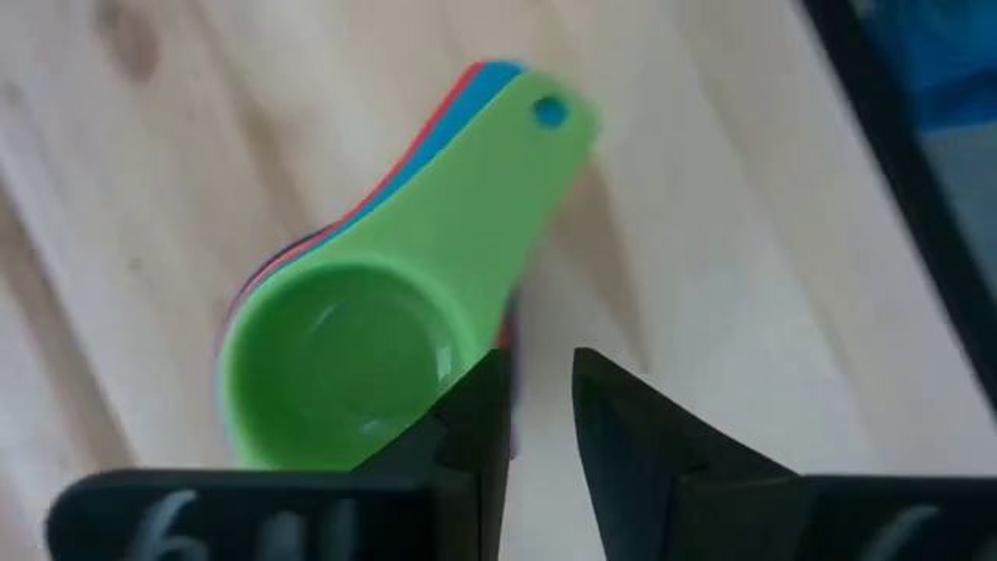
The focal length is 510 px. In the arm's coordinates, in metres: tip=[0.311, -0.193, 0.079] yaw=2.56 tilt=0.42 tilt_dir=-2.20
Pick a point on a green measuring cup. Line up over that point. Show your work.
Green measuring cup: at (365, 328)
Going straight down, the gripper lands at: (524, 349)
Gap right in the image ≈ -0.048 m
Gap up in the image ≈ 0.009 m
Image right, in the arm's axes = (cos(yaw), sin(yaw)) = (cos(2.56), sin(2.56)) = (-0.836, 0.549)
Image up, in the arm's axes = (-sin(yaw), cos(yaw)) = (-0.549, -0.836)
Move = gap right × image right + gap up × image up = -0.048 × (-0.836, 0.549) + 0.009 × (-0.549, -0.836) = (0.035, -0.034) m
New position = tip + move = (0.311, -0.193) + (0.035, -0.034) = (0.346, -0.227) m
Length of the move = √(0.035² + (-0.034)²) = 0.049 m
Lined up before the move (within 0.02 m)? 0.049 ≥ 0.02, so no
